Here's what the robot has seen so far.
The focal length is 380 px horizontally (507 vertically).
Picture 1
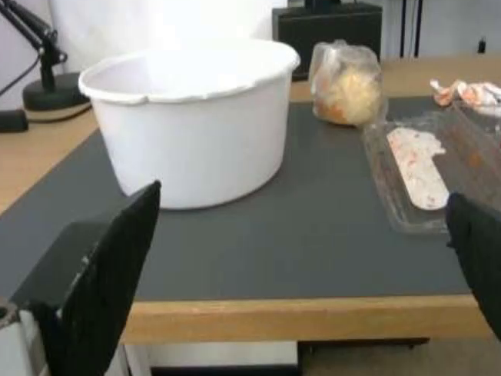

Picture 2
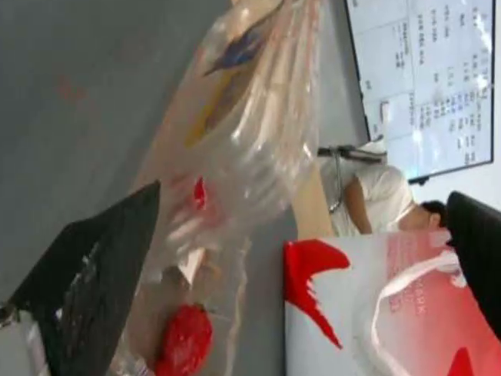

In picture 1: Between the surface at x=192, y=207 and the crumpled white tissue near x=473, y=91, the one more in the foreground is the surface at x=192, y=207.
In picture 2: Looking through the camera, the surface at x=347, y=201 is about 1994 mm away.
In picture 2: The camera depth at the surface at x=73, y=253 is 88 mm.
